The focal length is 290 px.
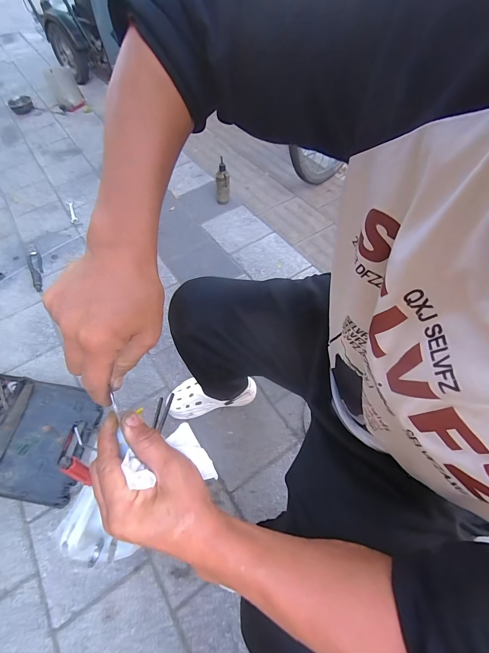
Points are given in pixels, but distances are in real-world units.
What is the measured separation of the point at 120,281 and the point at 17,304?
118.8 cm

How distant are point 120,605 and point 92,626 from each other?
0.226 ft

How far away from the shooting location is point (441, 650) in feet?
0.681

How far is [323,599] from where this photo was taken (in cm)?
23.5

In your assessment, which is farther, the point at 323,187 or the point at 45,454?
the point at 323,187

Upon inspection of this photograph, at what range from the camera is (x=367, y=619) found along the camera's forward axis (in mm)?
225

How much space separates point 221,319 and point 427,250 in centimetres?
33.7

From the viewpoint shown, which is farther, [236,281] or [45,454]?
[45,454]

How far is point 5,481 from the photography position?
0.730 meters

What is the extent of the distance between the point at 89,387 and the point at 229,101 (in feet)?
0.936

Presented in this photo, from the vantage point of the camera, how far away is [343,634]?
225mm

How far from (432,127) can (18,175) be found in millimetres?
2094

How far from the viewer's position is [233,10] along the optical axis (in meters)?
0.210

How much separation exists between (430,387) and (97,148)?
6.376 ft

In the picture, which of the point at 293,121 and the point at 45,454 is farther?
the point at 45,454

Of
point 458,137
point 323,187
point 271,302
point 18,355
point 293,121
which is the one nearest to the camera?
point 458,137

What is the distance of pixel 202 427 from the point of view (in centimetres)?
86.1

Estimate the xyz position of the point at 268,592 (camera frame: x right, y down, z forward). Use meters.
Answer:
(0.019, 0.227, 0.241)

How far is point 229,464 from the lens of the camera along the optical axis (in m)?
0.822

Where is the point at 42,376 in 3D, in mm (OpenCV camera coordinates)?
(-702, 173, 927)

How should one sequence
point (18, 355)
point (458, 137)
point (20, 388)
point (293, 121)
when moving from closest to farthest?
point (458, 137), point (293, 121), point (20, 388), point (18, 355)

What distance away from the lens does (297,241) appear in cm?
129.9

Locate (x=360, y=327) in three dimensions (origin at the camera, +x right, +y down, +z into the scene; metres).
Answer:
(0.120, 0.002, 0.315)
